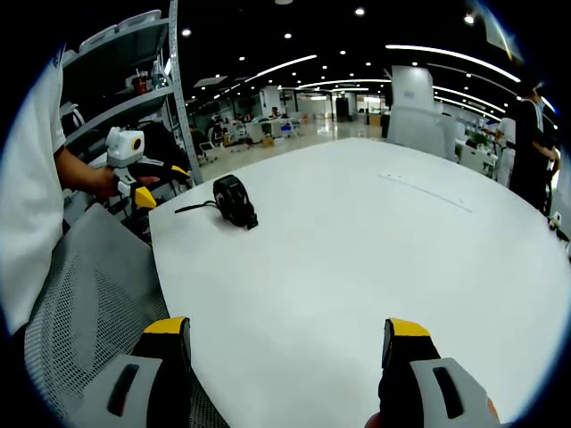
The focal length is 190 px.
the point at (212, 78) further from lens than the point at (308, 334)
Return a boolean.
true
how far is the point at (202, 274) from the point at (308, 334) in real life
17.9 cm
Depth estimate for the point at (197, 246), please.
32.2 cm
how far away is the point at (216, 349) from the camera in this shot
15.2 cm
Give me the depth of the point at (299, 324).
17.1 cm
